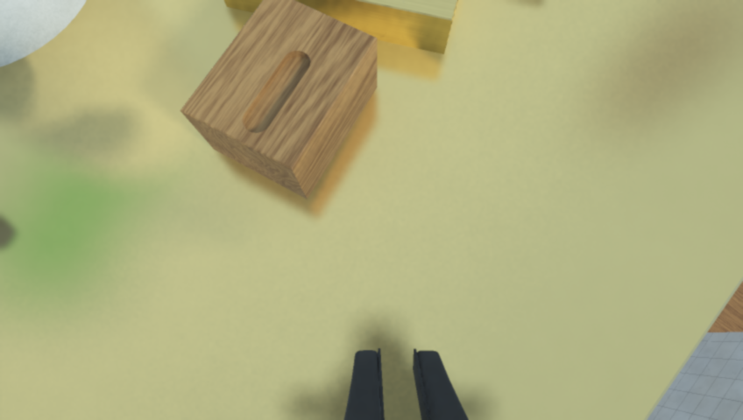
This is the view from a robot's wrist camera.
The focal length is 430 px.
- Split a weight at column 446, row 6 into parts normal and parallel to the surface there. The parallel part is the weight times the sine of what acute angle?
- 0°.
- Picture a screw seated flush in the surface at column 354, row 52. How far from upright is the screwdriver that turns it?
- 0°.
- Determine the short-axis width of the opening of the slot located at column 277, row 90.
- 1.1 centimetres.
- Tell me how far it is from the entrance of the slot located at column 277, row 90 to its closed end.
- 0.4 centimetres.
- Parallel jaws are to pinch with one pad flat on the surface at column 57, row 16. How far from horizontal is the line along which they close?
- 1°.
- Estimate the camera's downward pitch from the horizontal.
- 74°.
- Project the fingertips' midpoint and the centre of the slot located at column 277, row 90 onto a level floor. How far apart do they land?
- 10.6 centimetres.
